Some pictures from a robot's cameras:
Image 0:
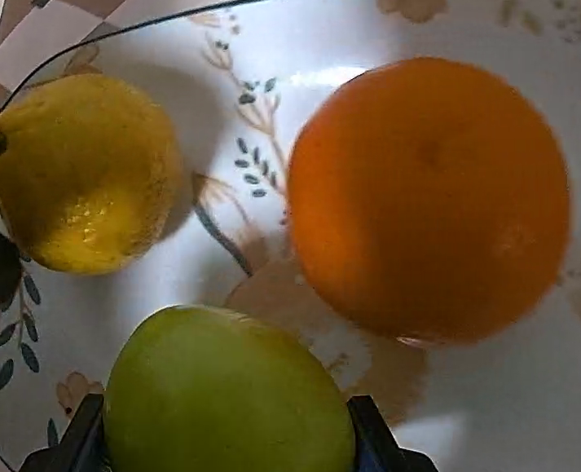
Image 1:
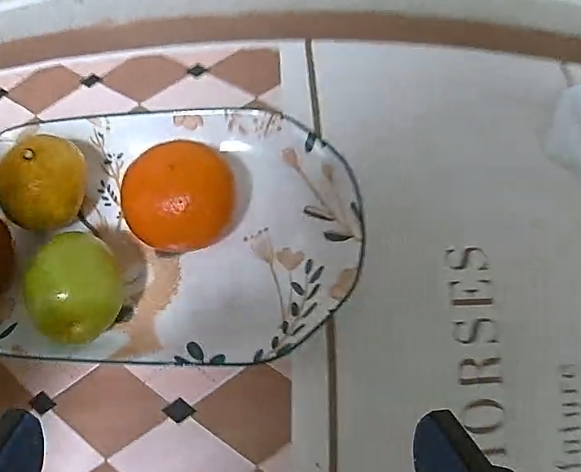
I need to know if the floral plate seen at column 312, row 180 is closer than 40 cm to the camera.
Yes
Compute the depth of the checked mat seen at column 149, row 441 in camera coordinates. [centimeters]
25.1 cm
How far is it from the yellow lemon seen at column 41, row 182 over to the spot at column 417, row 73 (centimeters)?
27.7 cm
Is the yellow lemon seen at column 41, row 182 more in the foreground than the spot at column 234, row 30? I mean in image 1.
Yes
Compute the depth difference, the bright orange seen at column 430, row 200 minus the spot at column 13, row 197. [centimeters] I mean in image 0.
-2.6 cm
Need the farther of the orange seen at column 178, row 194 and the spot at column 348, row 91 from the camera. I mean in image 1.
The spot at column 348, row 91
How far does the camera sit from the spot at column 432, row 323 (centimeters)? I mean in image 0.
9.5 cm
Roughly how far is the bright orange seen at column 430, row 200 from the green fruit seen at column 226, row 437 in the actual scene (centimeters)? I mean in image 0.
5.5 cm
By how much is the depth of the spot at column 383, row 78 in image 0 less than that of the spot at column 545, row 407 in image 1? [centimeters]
16.6 cm
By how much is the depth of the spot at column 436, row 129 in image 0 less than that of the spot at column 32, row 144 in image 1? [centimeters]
16.7 cm
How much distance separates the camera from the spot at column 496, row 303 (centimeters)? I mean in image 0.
9.1 cm
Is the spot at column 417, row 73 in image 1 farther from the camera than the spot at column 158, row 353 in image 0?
Yes
